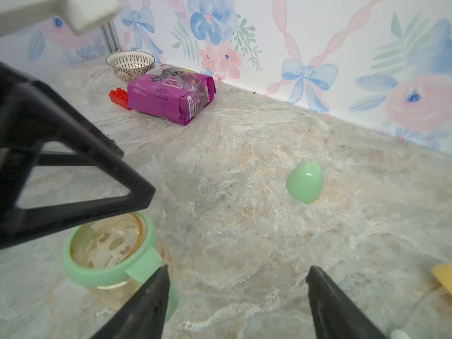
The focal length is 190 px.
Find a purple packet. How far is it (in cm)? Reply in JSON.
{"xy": [171, 92], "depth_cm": 38.8}
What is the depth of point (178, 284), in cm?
23.1
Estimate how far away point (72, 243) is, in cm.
14.2
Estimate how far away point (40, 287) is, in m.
0.213
